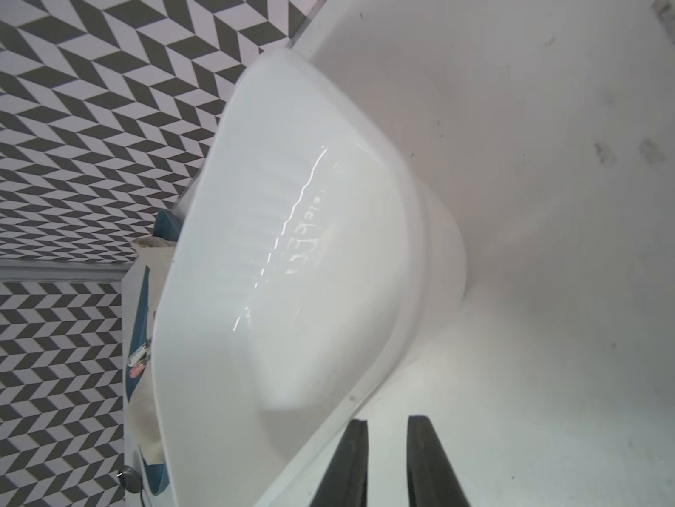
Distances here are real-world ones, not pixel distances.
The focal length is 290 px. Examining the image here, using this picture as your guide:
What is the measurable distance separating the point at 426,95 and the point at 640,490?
175 millimetres

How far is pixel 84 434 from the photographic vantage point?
59.2 centimetres

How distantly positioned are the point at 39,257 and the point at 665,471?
81.5 cm

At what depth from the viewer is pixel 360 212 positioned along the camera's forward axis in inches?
6.82

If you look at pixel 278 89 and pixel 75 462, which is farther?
pixel 75 462

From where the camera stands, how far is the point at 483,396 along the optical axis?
0.387 ft

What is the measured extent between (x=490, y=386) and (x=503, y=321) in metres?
0.027

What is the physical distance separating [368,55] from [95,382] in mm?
763

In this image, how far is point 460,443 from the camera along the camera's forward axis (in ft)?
0.402

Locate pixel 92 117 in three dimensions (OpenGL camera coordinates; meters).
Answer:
(-0.231, 0.119, -0.294)

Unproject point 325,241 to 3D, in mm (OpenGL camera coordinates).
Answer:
(-6, 7, -192)

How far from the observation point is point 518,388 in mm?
110

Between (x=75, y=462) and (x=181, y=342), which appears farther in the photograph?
(x=75, y=462)

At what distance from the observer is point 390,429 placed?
0.148 m

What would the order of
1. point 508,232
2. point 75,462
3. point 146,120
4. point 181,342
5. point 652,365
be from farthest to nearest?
point 75,462 > point 146,120 > point 181,342 > point 508,232 > point 652,365

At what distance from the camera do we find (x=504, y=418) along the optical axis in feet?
0.369

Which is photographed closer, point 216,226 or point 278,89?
point 278,89

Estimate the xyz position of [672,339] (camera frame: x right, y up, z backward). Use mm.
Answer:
(109, -26, -83)

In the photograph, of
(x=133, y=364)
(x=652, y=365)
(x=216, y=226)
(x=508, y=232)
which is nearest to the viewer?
(x=652, y=365)

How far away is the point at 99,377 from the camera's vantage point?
0.622 metres

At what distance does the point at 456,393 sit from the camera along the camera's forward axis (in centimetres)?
12.5

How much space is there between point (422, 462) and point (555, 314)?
8.0 cm

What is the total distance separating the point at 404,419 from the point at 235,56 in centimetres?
28.6
